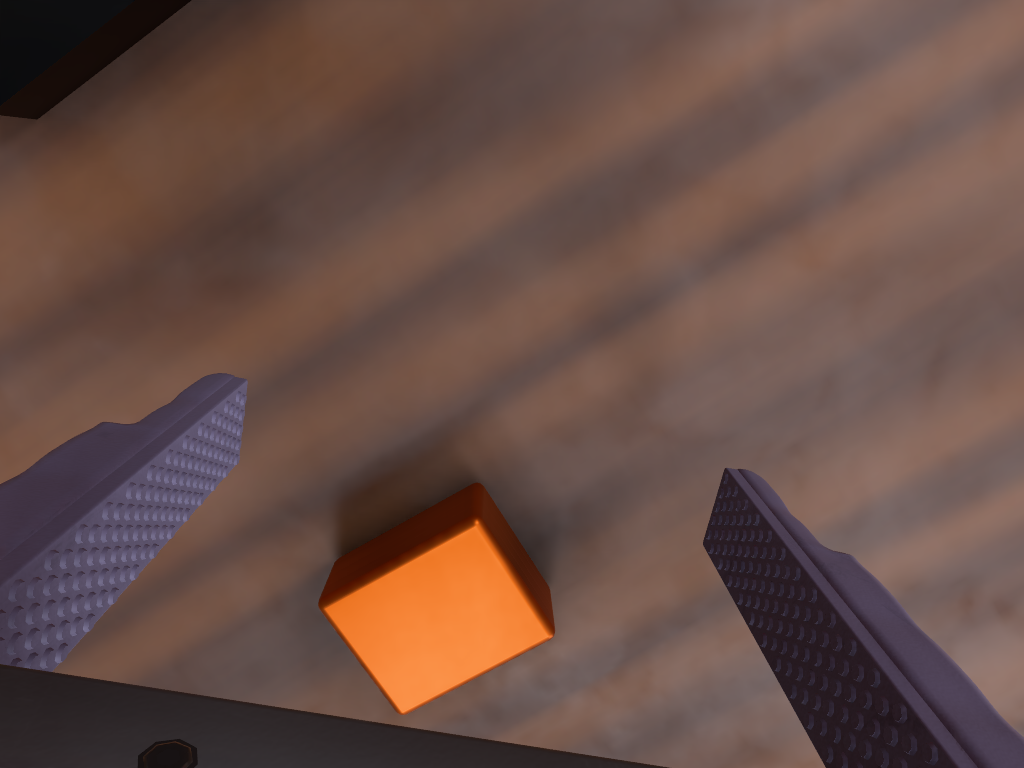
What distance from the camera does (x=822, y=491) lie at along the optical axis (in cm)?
26.2

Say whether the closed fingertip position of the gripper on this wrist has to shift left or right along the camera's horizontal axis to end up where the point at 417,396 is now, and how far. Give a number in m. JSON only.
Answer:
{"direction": "left", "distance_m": 0.023}

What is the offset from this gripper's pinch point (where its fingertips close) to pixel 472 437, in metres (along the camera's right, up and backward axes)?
(-0.005, 0.004, -0.047)

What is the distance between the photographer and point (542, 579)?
263 mm

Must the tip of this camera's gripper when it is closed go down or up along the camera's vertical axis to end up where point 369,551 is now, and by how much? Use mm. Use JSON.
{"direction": "down", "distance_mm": 34}

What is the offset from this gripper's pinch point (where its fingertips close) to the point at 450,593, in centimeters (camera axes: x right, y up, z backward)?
(-1.1, -4.3, -2.9)

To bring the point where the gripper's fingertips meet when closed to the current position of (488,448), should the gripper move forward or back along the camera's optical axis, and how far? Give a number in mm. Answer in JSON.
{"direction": "forward", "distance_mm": 49}

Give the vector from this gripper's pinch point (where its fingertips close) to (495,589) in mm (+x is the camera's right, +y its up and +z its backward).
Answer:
(3, -42, -29)

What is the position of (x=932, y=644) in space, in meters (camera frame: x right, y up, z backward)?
(0.074, -0.046, -0.134)

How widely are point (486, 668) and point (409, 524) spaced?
0.171 feet

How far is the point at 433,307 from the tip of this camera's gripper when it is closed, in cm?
6.1

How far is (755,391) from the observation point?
0.252 metres

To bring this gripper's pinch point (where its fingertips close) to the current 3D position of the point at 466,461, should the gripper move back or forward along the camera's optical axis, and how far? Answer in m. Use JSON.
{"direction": "forward", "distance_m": 0.050}

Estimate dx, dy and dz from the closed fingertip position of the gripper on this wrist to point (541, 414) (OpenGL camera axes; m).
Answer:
(0.017, 0.012, -0.046)

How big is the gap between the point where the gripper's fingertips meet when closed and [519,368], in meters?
0.050

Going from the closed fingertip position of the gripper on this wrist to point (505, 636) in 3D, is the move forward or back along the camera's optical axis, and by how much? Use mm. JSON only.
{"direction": "forward", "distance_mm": 34}

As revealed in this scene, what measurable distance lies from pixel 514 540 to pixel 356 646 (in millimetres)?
60

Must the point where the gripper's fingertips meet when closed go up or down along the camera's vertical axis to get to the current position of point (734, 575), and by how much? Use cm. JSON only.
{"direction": "down", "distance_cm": 2.5}

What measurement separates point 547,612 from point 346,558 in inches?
2.76

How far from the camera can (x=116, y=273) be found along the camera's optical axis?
238mm
